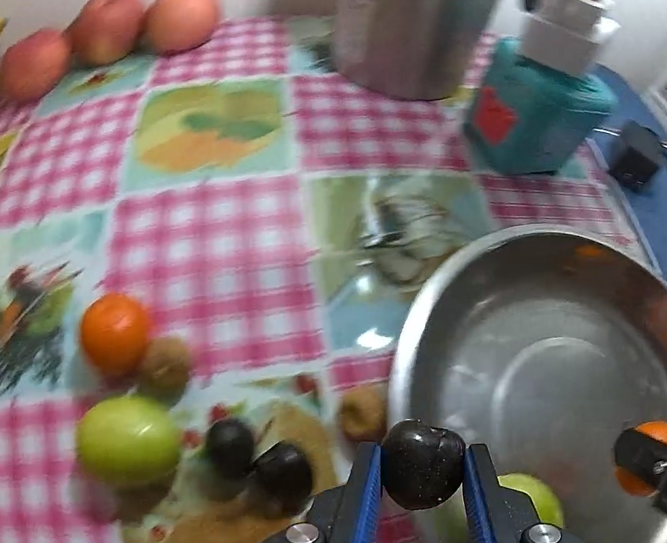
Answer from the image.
**Ranking the point at [579, 264] and the point at [377, 19] by distance from the camera, which comes out farther?**
point at [377, 19]

**Which one is more in the foreground, the point at [246, 369] or the point at [424, 502]?**
point at [424, 502]

**From the camera, how far is the point at [479, 26], in centimeters? Leave out the unit.**
28.0

**How far into the scene is the point at [543, 436], counting from the camera, in centimeters? Leave out the unit.**
19.1

**What is the depth value of the point at [543, 6], in centimeters? Leave out the unit.**
19.6

